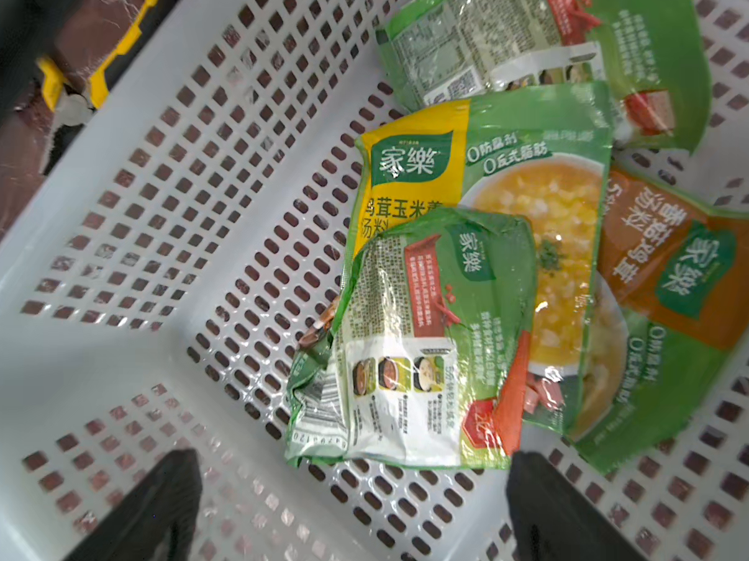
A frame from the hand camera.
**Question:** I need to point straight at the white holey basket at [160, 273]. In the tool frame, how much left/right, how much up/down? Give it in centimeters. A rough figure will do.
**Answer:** Left 10 cm / down 3 cm.

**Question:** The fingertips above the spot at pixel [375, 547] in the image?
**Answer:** Yes.

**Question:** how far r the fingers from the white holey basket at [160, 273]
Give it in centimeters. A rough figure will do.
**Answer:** About 17 cm.

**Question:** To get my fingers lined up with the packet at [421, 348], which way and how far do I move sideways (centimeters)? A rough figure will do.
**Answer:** Right 3 cm.

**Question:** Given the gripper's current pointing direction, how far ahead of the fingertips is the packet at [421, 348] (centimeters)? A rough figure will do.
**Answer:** About 10 cm.

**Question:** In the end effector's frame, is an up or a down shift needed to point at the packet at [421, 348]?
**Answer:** Down.

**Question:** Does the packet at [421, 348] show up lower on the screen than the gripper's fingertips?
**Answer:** No.

